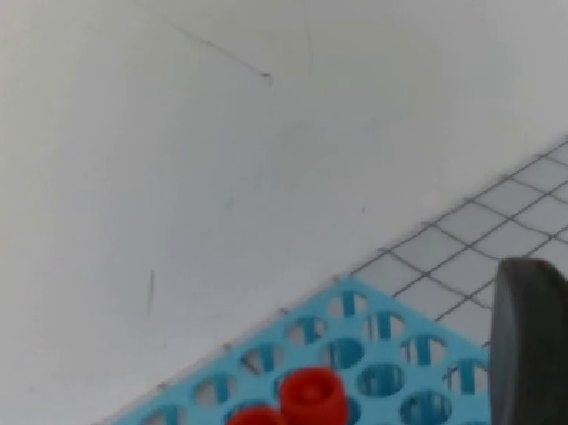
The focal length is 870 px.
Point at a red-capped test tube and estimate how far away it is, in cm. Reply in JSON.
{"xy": [313, 397], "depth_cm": 37.9}
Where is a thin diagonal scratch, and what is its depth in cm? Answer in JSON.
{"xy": [163, 19], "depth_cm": 50.2}
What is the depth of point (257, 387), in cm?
46.1
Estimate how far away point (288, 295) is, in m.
0.617
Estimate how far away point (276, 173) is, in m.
0.584
